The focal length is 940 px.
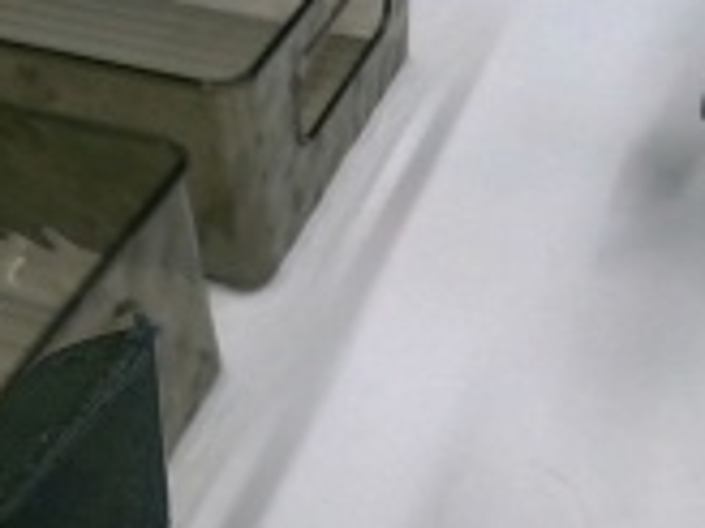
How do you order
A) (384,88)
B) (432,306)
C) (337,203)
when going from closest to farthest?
(432,306)
(337,203)
(384,88)

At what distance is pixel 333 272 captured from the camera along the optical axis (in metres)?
0.300

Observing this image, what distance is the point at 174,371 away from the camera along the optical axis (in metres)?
0.242

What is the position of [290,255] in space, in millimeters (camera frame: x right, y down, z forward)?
(-20, -2, 306)

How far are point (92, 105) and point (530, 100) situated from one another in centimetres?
17.7

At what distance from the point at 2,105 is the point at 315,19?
0.090m

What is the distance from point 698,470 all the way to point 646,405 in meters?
0.024

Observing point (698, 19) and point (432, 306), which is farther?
point (698, 19)

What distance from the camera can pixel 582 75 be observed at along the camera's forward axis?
0.377 metres

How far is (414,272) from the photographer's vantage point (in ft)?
0.985

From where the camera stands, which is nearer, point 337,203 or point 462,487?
point 462,487

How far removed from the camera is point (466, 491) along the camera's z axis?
243mm

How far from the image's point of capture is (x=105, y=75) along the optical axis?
9.75 inches

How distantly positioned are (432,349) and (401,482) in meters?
0.047

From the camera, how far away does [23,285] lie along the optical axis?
289 millimetres

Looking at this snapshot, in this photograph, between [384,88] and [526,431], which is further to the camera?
[384,88]

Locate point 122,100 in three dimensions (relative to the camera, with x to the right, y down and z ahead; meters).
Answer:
(-0.060, -0.042, 0.252)

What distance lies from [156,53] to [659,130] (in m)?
0.202

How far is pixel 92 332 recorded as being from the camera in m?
0.198

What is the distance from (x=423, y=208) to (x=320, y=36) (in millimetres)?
71

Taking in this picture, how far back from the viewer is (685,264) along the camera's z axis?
0.986 ft

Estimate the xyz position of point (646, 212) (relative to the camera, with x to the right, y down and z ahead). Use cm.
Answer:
(10.2, -1.8, 31.9)

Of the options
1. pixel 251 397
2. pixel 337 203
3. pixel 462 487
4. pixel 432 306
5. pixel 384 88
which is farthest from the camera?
pixel 384 88
